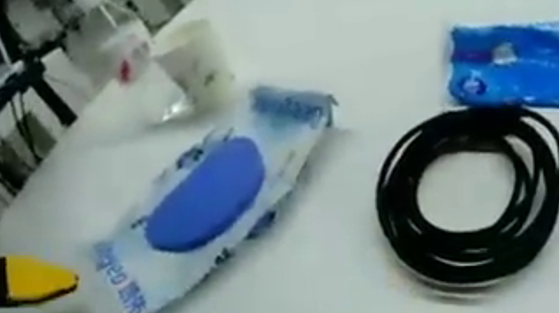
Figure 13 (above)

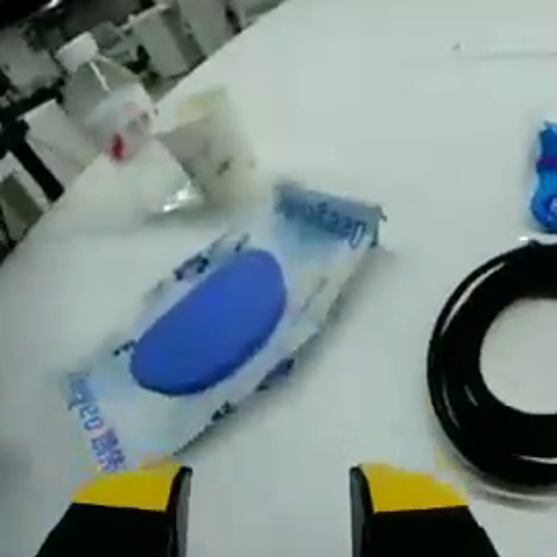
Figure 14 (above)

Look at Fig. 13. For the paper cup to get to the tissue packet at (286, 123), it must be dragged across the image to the right.
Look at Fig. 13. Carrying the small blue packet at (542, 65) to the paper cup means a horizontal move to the left in the frame.
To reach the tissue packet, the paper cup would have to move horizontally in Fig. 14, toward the right.
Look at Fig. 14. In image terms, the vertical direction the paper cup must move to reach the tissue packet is down.
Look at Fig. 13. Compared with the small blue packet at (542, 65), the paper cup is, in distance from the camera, farther.
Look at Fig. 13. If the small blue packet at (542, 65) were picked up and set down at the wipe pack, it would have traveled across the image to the left.
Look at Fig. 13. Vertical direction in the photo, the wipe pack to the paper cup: up.
